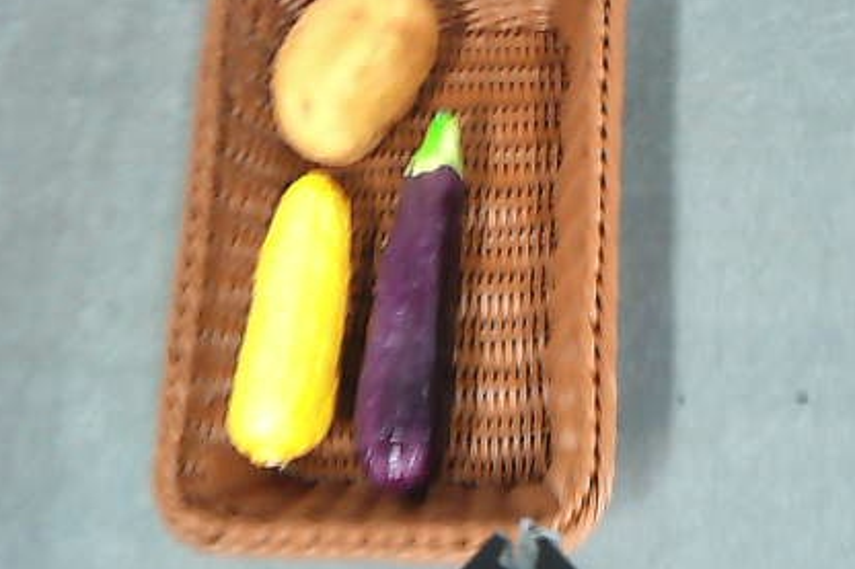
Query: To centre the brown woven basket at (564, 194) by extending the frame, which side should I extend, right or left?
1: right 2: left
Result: 1: right
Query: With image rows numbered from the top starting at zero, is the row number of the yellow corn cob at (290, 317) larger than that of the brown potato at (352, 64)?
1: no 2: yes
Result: 2: yes
